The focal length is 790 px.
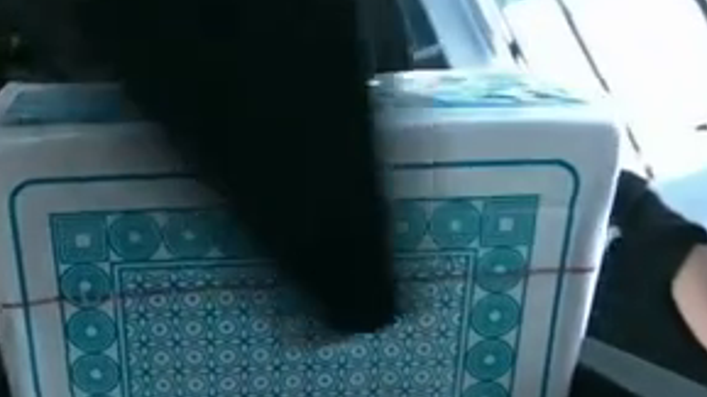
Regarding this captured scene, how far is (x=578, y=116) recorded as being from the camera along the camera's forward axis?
0.083m

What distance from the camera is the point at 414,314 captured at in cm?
8.8

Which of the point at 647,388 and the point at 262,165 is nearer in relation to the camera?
the point at 262,165

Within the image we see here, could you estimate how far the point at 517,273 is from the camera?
88mm

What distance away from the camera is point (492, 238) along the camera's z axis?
0.283ft

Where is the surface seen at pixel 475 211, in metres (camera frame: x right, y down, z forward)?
(0.012, 0.001, 0.085)

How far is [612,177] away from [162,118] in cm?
4.7

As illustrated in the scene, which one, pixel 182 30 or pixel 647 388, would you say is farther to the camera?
pixel 647 388

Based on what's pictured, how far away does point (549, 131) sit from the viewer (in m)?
0.083

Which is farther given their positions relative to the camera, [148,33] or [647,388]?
[647,388]

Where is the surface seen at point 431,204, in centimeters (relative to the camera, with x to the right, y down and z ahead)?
(0.7, 0.1, 8.3)

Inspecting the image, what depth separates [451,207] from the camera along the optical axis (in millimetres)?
84

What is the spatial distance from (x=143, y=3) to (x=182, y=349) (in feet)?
0.128

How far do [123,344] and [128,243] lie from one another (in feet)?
0.040

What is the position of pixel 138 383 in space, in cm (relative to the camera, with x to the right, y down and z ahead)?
(-2.4, 2.1, 8.5)

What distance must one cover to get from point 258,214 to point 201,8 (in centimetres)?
2.0

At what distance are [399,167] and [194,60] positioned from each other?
2.6cm

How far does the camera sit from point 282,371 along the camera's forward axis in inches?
3.47

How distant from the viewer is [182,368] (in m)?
0.086

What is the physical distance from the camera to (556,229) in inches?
3.43

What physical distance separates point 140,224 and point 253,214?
0.50 inches
